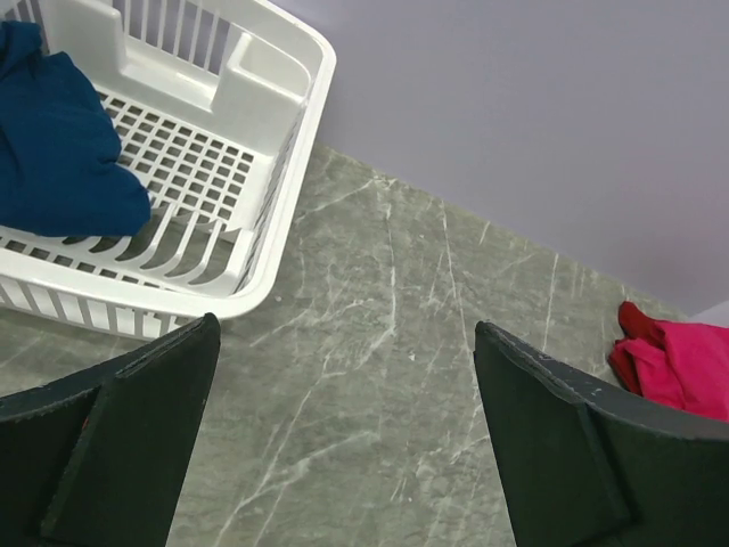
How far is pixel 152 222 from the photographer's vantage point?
1.545ft

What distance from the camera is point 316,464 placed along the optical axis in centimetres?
43.7

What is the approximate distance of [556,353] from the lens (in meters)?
0.663

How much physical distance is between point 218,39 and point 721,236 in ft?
2.667

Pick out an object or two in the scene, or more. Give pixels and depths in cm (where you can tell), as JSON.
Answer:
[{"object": "white slotted basket", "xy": [267, 171]}, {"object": "navy blue t-shirt", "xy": [51, 143], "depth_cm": 38.4}]

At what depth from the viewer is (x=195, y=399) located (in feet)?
0.423

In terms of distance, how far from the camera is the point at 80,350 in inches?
15.61

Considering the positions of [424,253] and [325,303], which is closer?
[325,303]

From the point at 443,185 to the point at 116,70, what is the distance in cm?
46.6

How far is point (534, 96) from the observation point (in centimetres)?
56.7

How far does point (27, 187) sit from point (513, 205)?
63.2 centimetres

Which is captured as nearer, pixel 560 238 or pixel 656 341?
pixel 656 341

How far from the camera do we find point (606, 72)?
531mm

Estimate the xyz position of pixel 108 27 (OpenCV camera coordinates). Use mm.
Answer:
(-273, -267, 473)

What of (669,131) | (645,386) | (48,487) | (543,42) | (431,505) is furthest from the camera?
(645,386)

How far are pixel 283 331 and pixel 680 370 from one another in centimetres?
57.2

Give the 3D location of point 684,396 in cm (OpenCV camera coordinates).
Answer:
(45.8, 17.1, 62.9)

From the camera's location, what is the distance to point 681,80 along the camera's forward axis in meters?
0.526
